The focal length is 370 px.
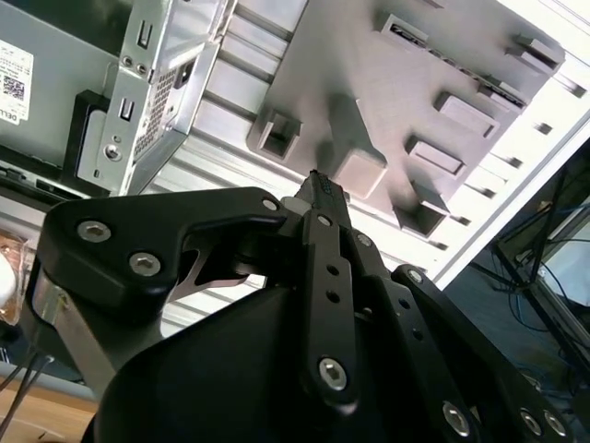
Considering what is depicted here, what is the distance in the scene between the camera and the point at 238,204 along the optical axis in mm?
110

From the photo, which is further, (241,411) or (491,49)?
(491,49)

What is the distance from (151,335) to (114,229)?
0.024 meters

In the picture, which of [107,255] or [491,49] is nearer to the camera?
[107,255]

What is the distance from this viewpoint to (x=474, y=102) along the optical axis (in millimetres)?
332

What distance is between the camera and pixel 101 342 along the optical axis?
69mm

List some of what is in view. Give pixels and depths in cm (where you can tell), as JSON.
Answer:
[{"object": "case", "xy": [158, 83]}, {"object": "tray", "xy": [350, 75], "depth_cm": 32.5}]

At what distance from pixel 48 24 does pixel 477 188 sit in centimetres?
38.7

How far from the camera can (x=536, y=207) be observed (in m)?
1.305

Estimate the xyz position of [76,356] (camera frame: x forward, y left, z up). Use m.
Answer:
(0.075, 0.045, -0.029)

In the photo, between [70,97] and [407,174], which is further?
[407,174]

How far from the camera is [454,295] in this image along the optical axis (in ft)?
5.038

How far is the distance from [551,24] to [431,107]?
11.2 centimetres

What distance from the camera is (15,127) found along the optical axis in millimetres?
202

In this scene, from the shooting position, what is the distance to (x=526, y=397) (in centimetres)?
8.6

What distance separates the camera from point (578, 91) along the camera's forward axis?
0.332 meters

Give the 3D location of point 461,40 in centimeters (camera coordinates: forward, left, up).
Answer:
(30.6, -14.2, 15.1)

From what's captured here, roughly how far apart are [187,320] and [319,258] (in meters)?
0.449
